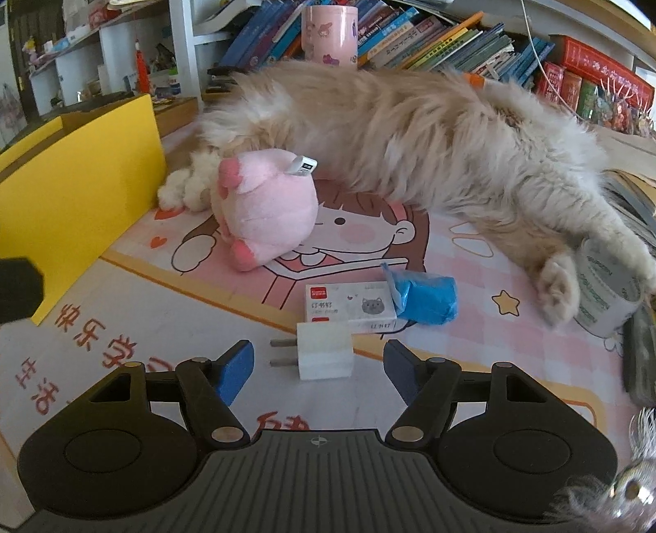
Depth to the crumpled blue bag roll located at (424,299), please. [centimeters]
Somewhere near 17.5 centimeters.
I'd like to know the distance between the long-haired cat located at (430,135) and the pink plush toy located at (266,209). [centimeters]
Just about 16.0 centimeters.
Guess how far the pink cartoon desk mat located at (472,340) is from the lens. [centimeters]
The camera is 17.7 centimeters from the pink cartoon desk mat located at (472,340).
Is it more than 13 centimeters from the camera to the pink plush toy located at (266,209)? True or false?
true
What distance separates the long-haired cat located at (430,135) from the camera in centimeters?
It's about 24.0 centimeters away.
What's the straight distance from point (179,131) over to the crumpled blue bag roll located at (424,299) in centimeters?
About 48.4 centimeters apart.
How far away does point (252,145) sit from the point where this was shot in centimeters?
About 28.5 centimeters.
